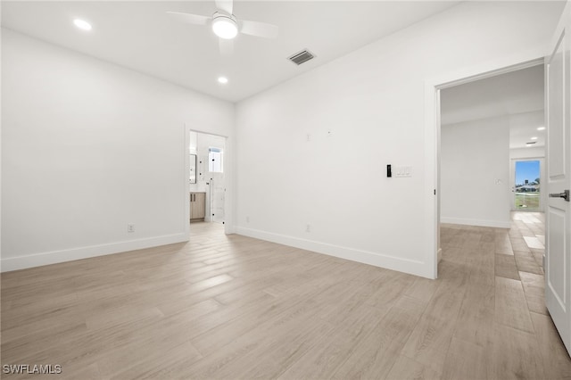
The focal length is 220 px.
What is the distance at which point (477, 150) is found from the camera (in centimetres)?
604

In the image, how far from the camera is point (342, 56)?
3277 millimetres

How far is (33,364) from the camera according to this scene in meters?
1.25

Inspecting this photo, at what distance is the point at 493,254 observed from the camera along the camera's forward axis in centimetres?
331

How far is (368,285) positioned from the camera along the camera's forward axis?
7.47ft

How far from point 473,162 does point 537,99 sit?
6.01 feet

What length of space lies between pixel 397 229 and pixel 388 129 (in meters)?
1.25

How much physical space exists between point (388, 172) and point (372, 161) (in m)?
0.27

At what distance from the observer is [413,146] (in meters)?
2.61

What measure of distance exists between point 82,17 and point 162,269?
3.09 m

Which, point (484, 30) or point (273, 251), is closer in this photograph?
point (484, 30)

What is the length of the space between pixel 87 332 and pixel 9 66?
3.46m

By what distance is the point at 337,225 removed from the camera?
10.8 feet

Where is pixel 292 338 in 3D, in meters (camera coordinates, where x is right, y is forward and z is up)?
(0.04, 1.47, -0.98)

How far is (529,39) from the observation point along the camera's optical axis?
1.98 metres

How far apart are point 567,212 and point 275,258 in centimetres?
277

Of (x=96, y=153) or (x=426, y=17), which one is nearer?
(x=426, y=17)

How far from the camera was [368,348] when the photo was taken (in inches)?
54.2

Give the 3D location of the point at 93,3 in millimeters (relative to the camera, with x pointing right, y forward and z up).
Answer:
(-2035, 2348, 1978)

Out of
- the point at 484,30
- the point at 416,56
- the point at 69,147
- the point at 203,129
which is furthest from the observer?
the point at 203,129

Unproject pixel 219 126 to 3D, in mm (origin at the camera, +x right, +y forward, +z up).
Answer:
(-1428, 4832, 1389)

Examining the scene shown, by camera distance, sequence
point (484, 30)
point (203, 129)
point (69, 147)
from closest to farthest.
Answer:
point (484, 30)
point (69, 147)
point (203, 129)

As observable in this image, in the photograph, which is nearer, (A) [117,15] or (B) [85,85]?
(A) [117,15]
